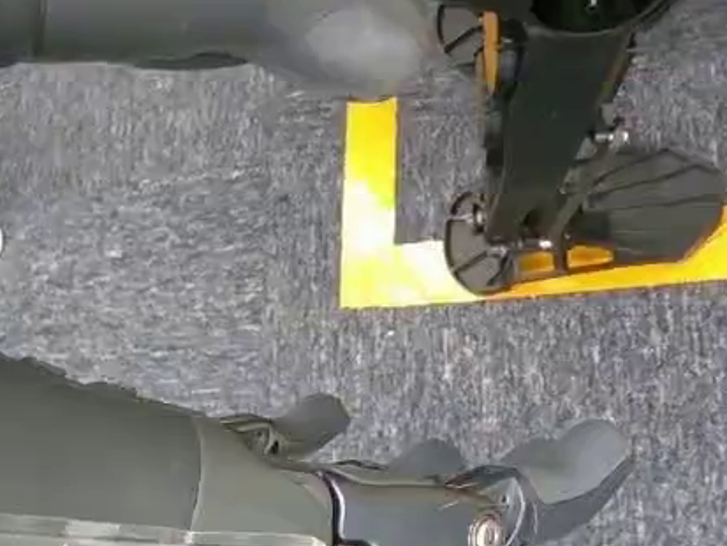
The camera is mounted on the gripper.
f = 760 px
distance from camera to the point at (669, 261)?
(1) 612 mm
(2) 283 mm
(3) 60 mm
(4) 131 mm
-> (1) 612 mm
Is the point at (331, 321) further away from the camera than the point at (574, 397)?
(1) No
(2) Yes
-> (2) Yes
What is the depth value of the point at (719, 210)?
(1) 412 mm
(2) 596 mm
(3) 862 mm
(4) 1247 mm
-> (2) 596 mm
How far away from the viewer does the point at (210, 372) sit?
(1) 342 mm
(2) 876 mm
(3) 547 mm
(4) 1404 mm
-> (2) 876 mm
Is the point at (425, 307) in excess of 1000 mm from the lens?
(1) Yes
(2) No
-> (2) No
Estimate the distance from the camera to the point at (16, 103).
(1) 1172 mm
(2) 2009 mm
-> (1) 1172 mm
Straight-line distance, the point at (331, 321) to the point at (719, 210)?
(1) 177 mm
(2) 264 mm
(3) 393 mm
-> (3) 393 mm
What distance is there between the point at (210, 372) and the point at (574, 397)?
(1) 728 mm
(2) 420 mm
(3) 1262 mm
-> (2) 420 mm
